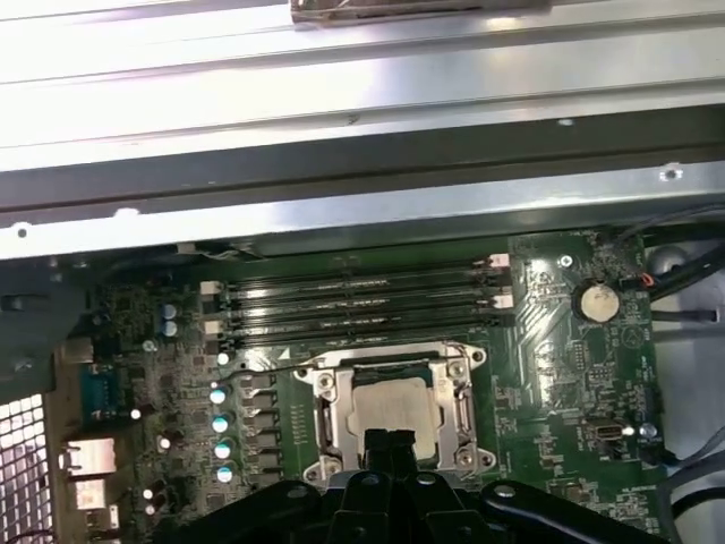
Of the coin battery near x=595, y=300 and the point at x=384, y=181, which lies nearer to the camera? the point at x=384, y=181
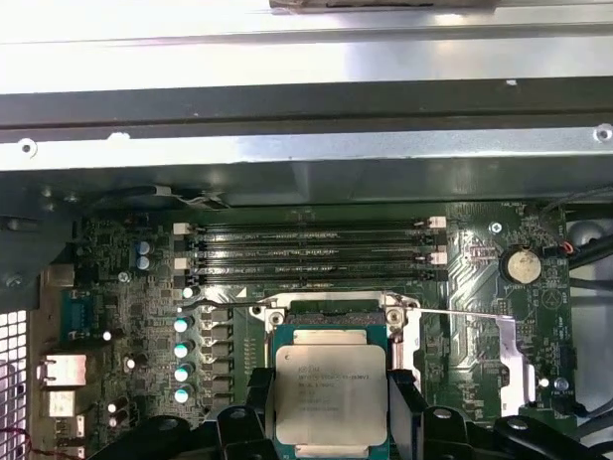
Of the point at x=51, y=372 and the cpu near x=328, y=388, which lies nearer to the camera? the cpu near x=328, y=388
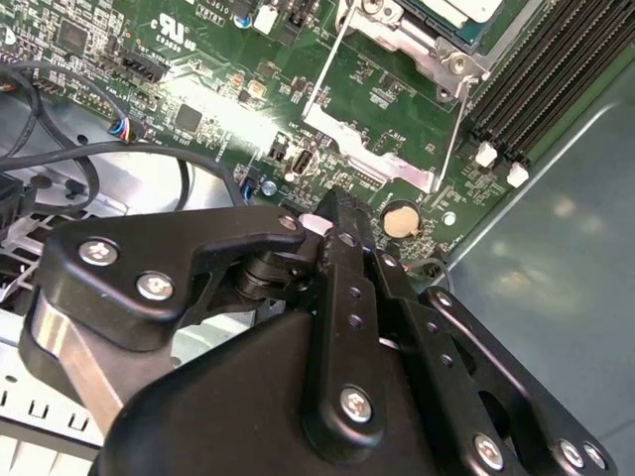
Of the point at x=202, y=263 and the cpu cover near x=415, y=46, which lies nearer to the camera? the point at x=202, y=263
